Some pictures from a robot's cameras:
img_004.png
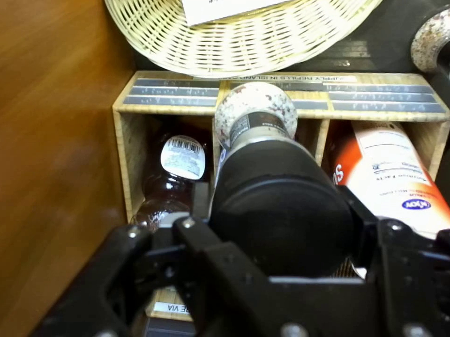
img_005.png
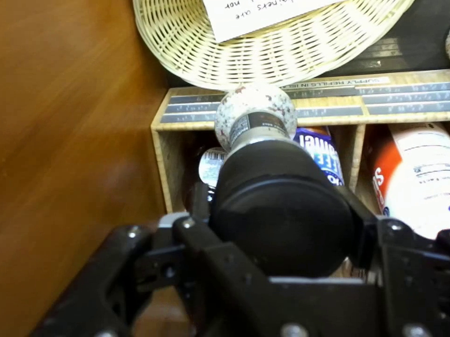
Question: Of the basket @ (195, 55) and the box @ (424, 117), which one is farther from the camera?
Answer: the basket

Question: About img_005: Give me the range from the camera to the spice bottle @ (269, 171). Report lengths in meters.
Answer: approx. 0.136 m

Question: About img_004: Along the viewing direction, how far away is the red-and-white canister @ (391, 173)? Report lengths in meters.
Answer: approx. 0.268 m

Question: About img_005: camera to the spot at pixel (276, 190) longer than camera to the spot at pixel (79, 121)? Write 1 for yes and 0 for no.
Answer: 0

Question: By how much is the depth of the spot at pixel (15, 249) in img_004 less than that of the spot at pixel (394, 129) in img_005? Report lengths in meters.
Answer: 0.132 m

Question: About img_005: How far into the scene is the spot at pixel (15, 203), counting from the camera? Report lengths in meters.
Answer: approx. 0.159 m

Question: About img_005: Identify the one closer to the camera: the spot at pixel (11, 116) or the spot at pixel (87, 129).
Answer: the spot at pixel (11, 116)

